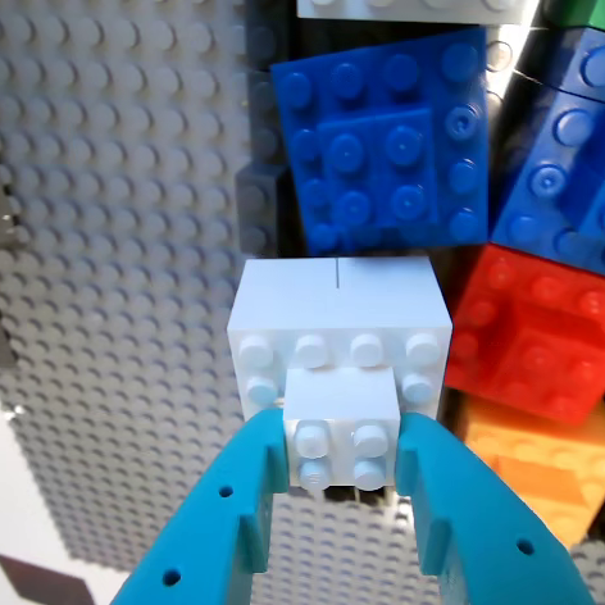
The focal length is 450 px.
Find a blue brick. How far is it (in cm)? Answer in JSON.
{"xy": [386, 121], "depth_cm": 5.8}
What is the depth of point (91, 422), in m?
0.14
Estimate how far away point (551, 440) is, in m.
0.09
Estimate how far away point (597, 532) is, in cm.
9.6
